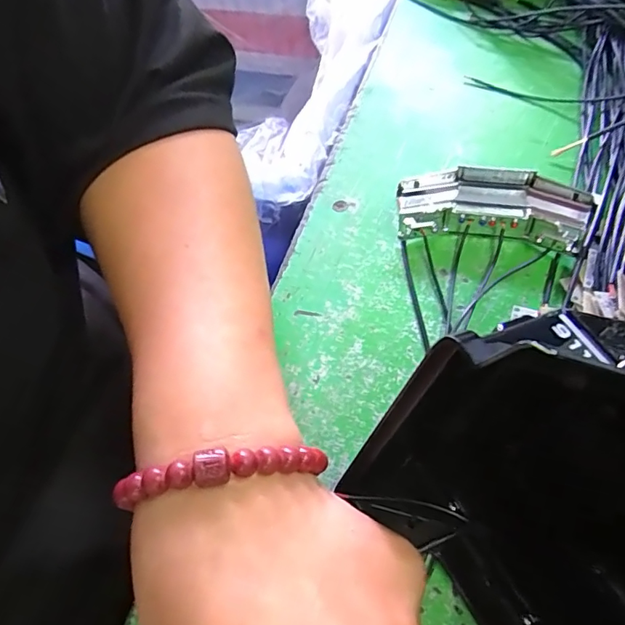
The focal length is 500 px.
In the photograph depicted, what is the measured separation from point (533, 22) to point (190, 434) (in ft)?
1.314

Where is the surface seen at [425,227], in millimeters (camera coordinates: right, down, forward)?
(64, -48, 283)

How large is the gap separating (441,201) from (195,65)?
14.2 centimetres

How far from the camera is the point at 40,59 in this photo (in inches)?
7.17

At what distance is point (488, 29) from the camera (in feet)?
1.280

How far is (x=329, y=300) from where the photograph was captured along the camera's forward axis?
0.275 m

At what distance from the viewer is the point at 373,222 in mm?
300

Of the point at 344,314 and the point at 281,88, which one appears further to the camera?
the point at 281,88

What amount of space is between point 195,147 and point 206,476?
147mm

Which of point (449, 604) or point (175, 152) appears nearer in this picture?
point (449, 604)

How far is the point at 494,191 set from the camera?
280 millimetres

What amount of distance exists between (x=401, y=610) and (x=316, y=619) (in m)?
0.027

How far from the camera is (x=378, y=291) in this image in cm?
27.4

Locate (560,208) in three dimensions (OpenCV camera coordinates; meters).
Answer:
(0.131, -0.055, 0.264)

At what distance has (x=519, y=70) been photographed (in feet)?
1.192

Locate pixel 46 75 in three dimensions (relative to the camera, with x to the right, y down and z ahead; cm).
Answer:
(-9.5, -8.5, 18.6)

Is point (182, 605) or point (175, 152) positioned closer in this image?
point (182, 605)

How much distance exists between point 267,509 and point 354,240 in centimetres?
18.5

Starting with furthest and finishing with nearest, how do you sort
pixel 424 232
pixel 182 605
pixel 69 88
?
1. pixel 424 232
2. pixel 69 88
3. pixel 182 605

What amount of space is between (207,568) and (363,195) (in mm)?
237

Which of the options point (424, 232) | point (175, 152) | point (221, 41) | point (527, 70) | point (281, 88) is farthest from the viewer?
point (281, 88)

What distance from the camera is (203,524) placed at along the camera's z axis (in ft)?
0.452

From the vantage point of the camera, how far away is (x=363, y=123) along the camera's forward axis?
35.0 cm
